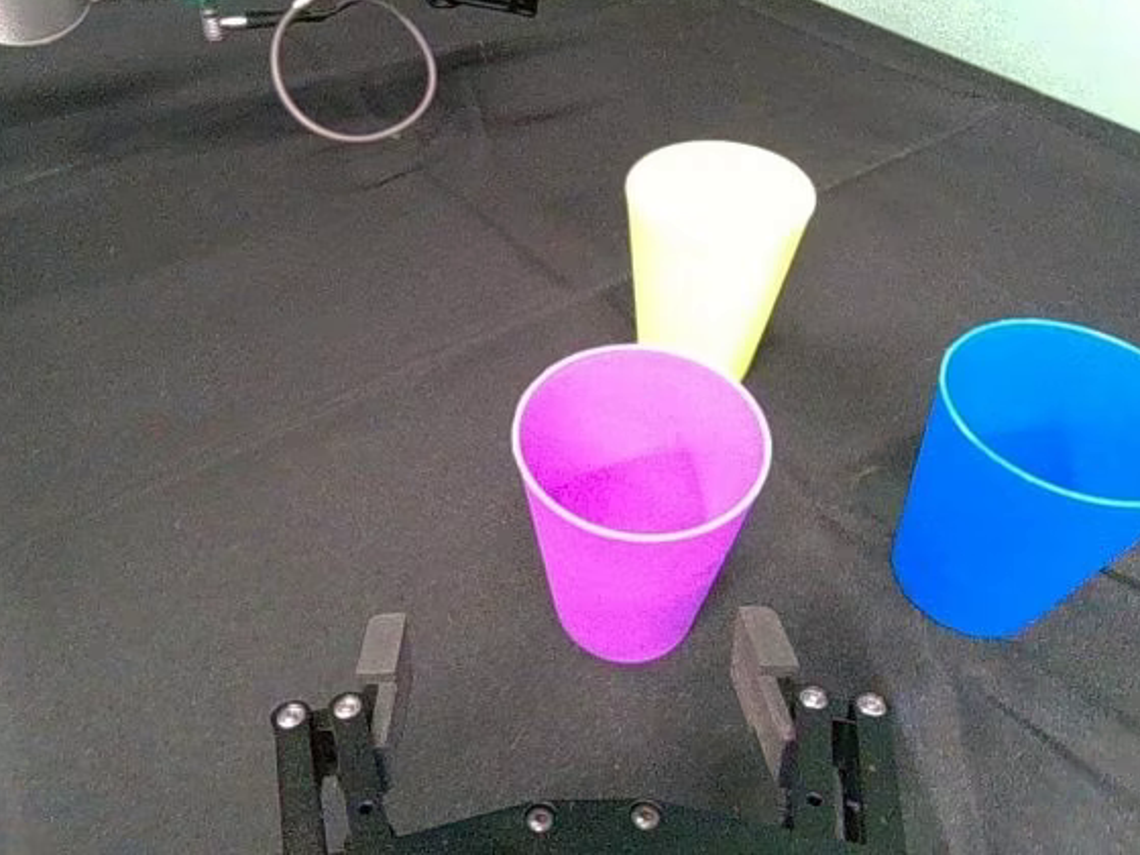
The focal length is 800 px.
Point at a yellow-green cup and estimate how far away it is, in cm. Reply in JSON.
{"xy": [719, 212], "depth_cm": 29.0}
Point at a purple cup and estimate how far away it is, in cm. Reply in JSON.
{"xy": [642, 448], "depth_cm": 24.5}
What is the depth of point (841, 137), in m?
0.46
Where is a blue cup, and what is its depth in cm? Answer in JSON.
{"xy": [1075, 503], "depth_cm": 18.1}
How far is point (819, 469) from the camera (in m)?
0.29
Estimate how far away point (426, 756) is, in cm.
22.4
